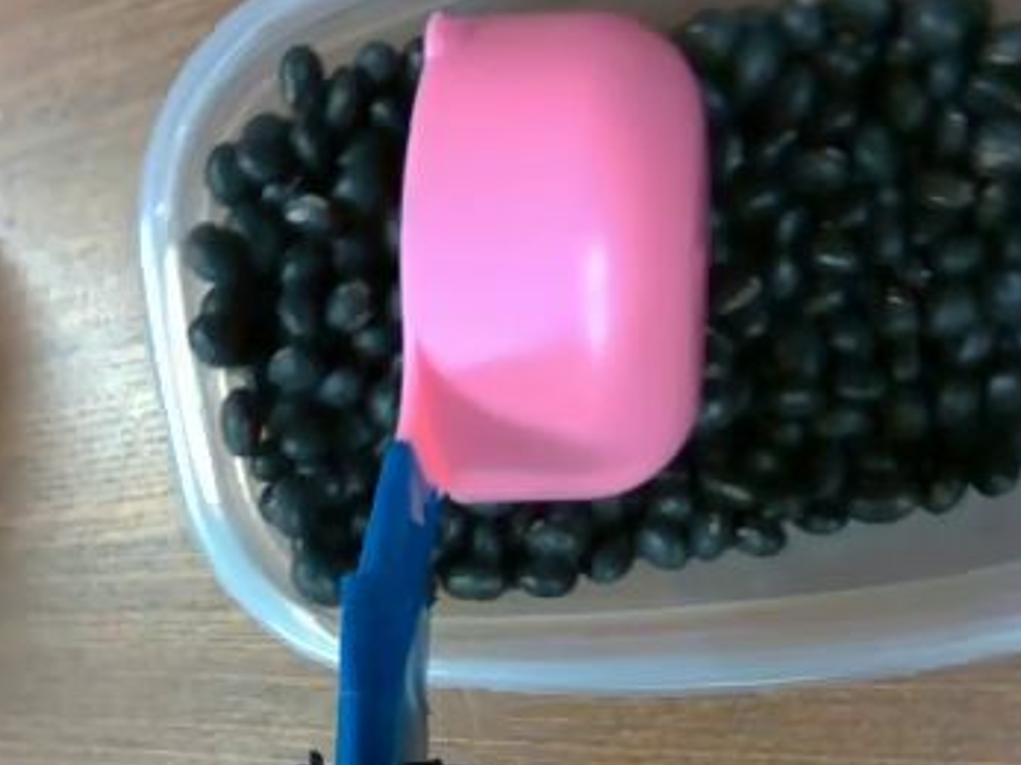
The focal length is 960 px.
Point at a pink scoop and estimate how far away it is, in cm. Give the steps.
Position in the image: (557, 172)
Endpoints: (401, 258), (704, 258)
Span in pixels = 704 - 401 = 303 px
Real span ≈ 4.2 cm
Distance = focal length × real span / span in pixels = 960 × 4.2 / 303 = 13.3 cm
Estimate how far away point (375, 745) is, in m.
0.08
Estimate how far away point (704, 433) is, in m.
0.17
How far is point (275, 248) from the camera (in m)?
0.16
